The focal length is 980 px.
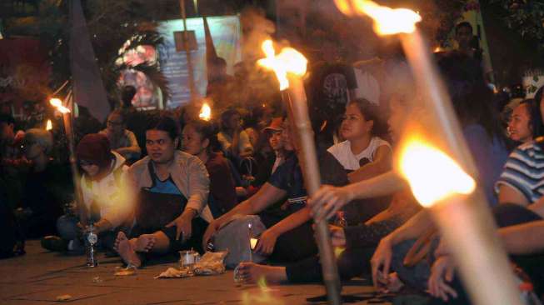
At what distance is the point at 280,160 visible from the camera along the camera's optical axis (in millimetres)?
8344

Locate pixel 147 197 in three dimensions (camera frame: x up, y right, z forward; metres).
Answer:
(-0.42, -1.18, 9.26)

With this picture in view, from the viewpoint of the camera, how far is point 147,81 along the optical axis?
2909cm

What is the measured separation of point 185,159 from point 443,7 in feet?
11.9

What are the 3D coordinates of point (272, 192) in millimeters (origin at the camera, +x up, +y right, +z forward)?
(-317, 0, 7684)

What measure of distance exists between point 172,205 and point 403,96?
166 inches

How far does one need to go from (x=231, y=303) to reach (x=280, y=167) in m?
1.58

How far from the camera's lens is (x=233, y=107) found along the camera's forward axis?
1447cm

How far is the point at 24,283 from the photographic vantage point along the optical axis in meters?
8.45

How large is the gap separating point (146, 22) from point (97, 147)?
19.2 metres

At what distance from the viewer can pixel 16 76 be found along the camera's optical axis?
24.1 metres

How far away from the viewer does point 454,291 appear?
3.98 meters

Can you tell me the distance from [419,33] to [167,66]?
1106 inches

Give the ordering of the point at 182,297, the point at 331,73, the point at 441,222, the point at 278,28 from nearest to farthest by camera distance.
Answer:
the point at 441,222 → the point at 182,297 → the point at 331,73 → the point at 278,28

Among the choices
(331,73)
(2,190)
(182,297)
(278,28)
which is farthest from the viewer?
(278,28)

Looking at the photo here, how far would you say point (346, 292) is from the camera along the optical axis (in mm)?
6484

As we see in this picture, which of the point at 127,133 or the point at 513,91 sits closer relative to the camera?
the point at 513,91

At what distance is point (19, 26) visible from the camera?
29.9m

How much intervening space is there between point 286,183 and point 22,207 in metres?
6.71

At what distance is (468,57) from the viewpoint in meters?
4.97

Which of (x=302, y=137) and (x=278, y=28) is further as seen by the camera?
(x=278, y=28)

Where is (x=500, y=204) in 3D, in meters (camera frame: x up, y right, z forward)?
(-0.22, 0.96, 4.11)

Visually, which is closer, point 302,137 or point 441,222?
point 441,222
